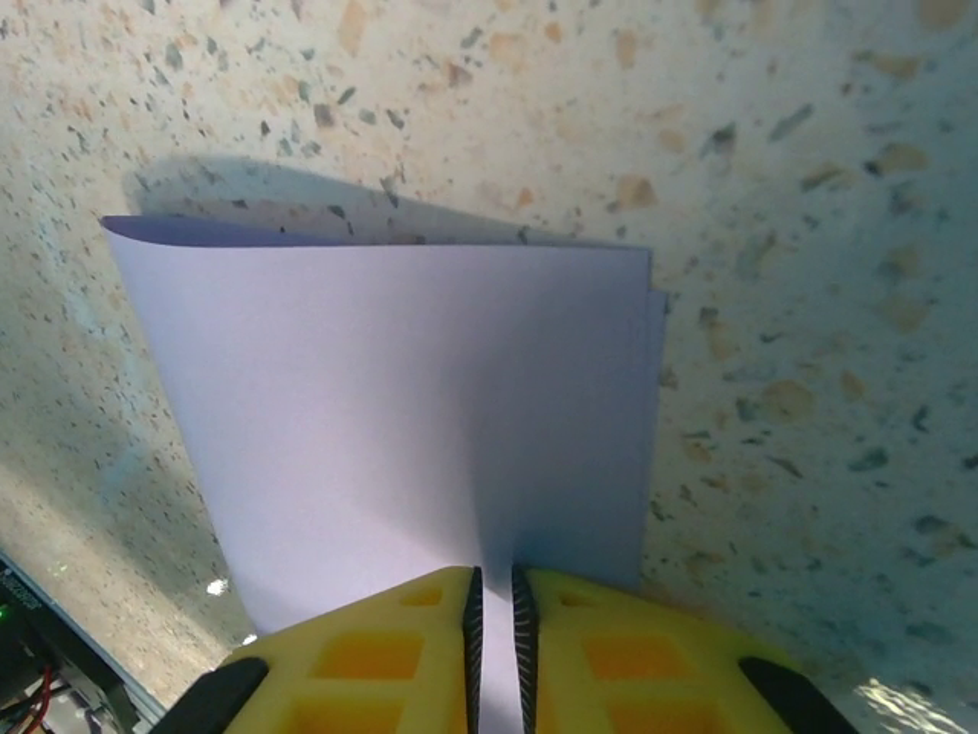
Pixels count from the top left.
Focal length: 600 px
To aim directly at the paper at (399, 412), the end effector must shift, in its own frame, up.
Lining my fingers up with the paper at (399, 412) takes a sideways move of 1.5 cm left.
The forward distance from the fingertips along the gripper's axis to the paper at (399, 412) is 0.7 cm.
